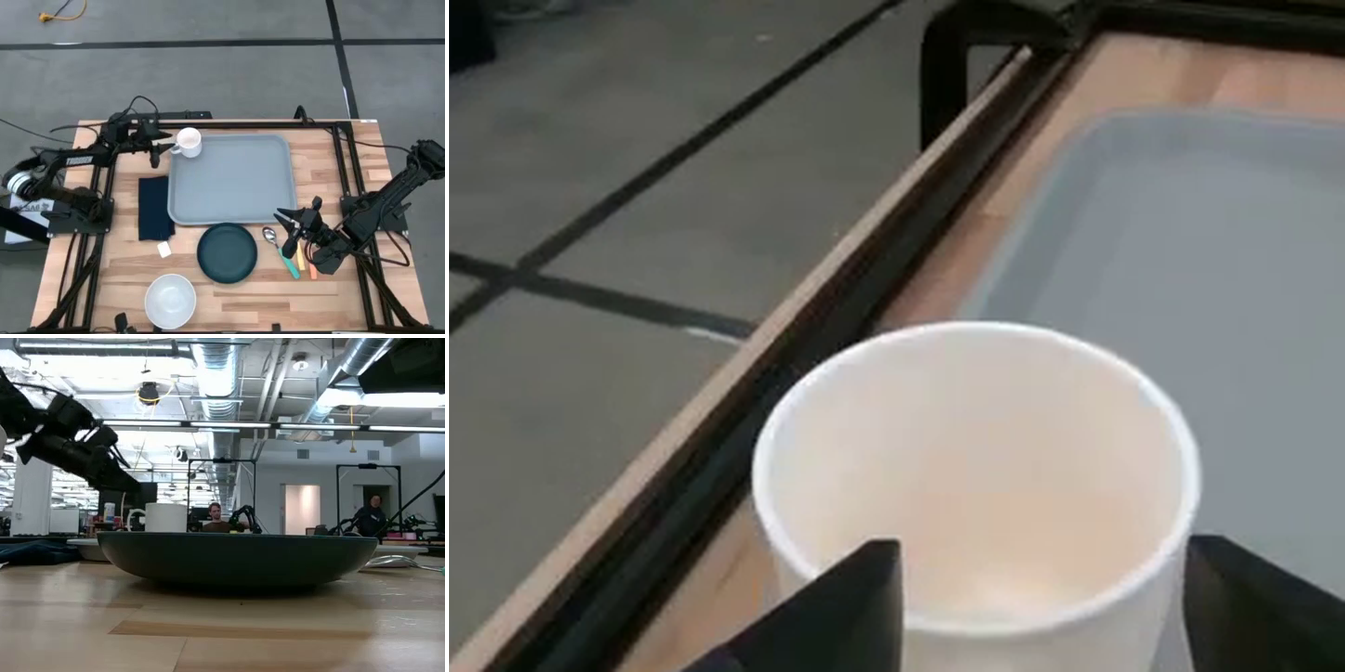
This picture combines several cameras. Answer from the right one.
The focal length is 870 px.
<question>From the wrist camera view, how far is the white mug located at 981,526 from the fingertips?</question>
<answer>It's 115 millimetres.</answer>
